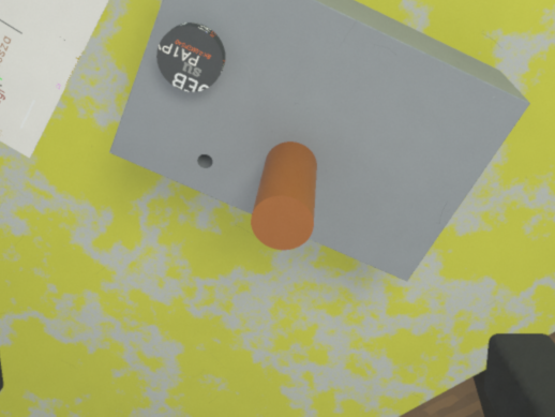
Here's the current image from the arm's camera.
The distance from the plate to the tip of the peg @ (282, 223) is 5.2 centimeters.
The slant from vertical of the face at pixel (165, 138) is 90 degrees.
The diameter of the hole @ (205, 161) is 0.7 centimeters.
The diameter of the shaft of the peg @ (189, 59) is 2.9 centimeters.
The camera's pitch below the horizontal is 60 degrees.
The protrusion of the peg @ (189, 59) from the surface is 0.7 centimeters.
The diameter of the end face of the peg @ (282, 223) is 2.4 centimeters.
